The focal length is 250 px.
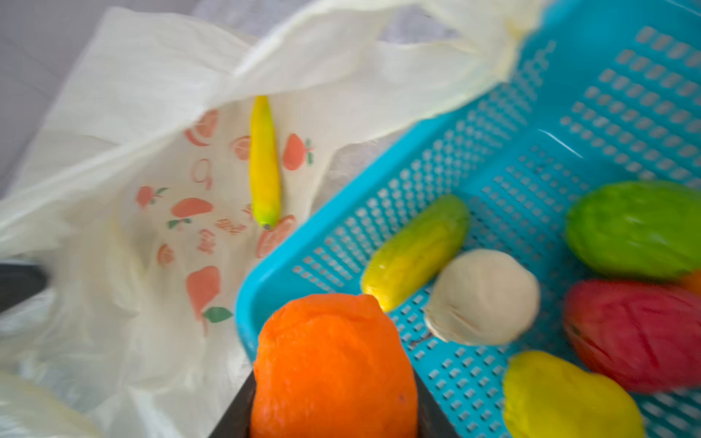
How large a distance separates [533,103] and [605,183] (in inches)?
3.66

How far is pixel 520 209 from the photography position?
0.238 meters

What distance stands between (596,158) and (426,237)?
16.7 cm

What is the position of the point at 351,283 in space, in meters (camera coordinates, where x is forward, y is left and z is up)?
(0.245, -0.011, -0.048)

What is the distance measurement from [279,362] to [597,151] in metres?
0.300

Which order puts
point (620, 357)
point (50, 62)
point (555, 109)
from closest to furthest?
point (620, 357)
point (555, 109)
point (50, 62)

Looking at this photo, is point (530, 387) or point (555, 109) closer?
point (530, 387)

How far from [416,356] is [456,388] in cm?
4.0

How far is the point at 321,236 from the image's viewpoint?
175 mm

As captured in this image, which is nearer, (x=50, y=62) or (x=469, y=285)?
(x=469, y=285)

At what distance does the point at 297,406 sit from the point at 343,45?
0.435 ft

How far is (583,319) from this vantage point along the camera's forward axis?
0.175 meters

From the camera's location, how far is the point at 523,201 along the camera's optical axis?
0.238 metres

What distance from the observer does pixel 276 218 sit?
278mm

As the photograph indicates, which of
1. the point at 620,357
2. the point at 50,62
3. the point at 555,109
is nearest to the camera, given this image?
the point at 620,357

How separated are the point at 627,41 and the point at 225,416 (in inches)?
11.25

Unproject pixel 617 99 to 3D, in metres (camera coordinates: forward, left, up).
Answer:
(0.184, -0.207, 0.093)

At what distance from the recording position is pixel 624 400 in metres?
0.149

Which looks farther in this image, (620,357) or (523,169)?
(523,169)

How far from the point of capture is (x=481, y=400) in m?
0.209

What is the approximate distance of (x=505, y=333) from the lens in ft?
0.559

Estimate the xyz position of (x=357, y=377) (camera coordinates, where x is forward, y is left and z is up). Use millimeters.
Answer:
(67, -5, -37)

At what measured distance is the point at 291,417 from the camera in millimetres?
63
